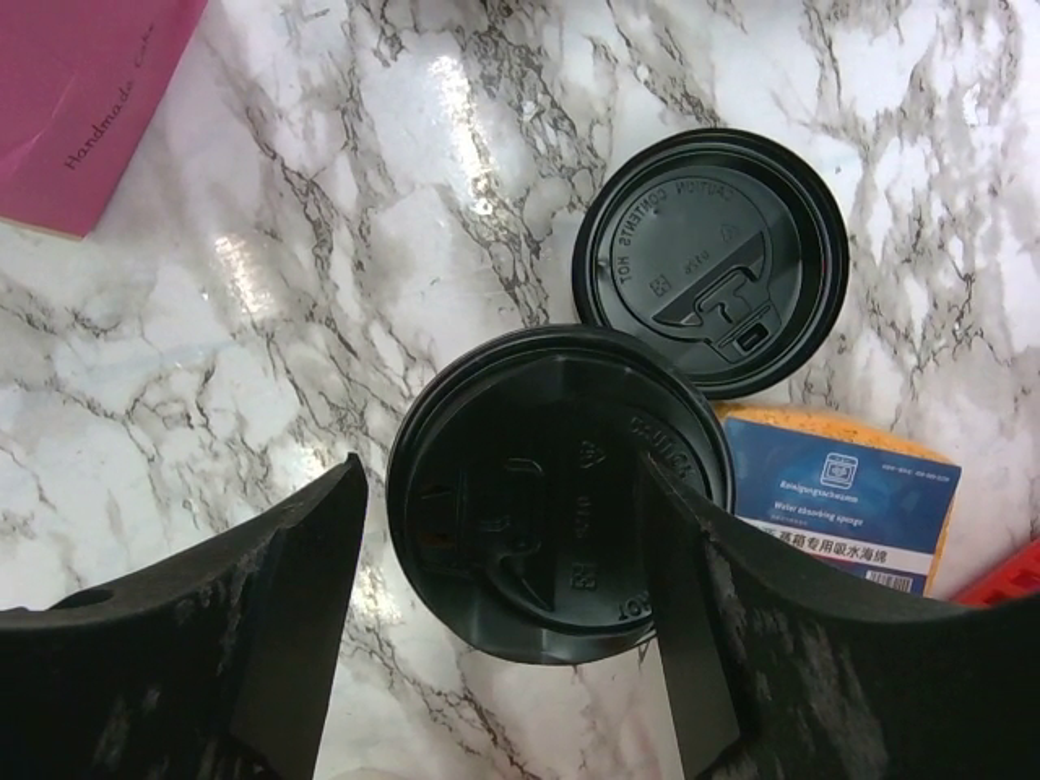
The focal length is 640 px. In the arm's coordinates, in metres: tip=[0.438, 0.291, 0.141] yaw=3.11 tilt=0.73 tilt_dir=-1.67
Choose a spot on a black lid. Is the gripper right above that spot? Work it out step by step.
Black lid: at (712, 247)
Going straight down, the gripper lands at: (497, 469)
Gap right in the picture ≈ 0.081 m
Gap up in the picture ≈ 0.059 m
Picture right, in the arm's axes = (cos(yaw), sin(yaw)) = (cos(3.11), sin(3.11)) = (-1.000, 0.032)
Picture up, in the arm's axes = (-sin(yaw), cos(yaw)) = (-0.032, -1.000)
Move = gap right * picture right + gap up * picture up = 0.081 * (-1.000, 0.032) + 0.059 * (-0.032, -1.000) = (-0.083, -0.056) m
Target = tip + move = (0.438, 0.291) + (-0.083, -0.056) = (0.355, 0.235) m
Length of the move = sqrt((-0.083)^2 + (-0.056)^2) = 0.100 m
Lined up (within 0.02 m)? 0.100 >= 0.02, so no
